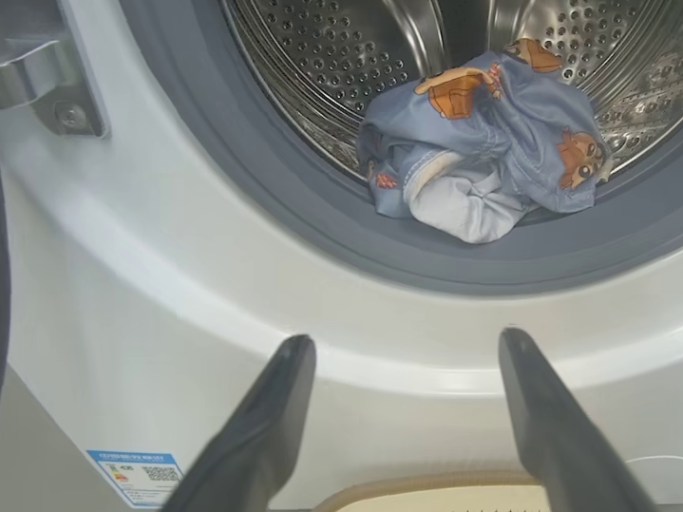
Report the depth value at the spot at pixel column 500, row 176.
A: 417 mm B: 608 mm C: 195 mm D: 285 mm
D
Which is at less depth: the spot at pixel column 480, row 483 or the spot at pixel column 460, row 154?
A: the spot at pixel column 480, row 483 B: the spot at pixel column 460, row 154
B
How far away from the viewer does the spot at pixel column 18, row 114 sit?
A: 123 mm B: 656 mm C: 215 mm D: 375 mm
C
Camera-to-spot at pixel column 170, row 240 range?
A: 266 mm B: 138 mm C: 512 mm D: 72 mm
A
The spot at pixel column 308, row 224 — depth?
A: 252 mm B: 938 mm C: 486 mm
A
Is the spot at pixel column 635, row 308 less than 500 mm out from the lens?
A: No B: Yes
B
